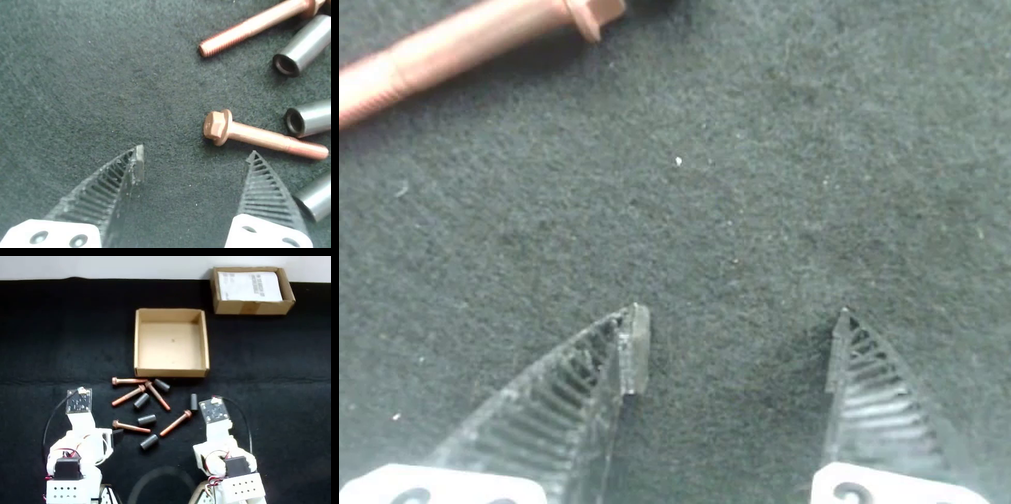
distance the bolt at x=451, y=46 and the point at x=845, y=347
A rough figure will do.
It comes to 100 mm.
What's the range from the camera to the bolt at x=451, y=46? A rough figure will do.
Maybe 111 mm.
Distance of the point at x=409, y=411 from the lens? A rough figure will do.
131 mm, roughly.
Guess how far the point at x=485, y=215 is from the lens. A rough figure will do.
I'd estimate 125 mm.
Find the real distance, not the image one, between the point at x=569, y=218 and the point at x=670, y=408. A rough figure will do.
approx 49 mm
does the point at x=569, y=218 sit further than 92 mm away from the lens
Yes.
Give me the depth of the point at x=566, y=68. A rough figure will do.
I'd say 121 mm.
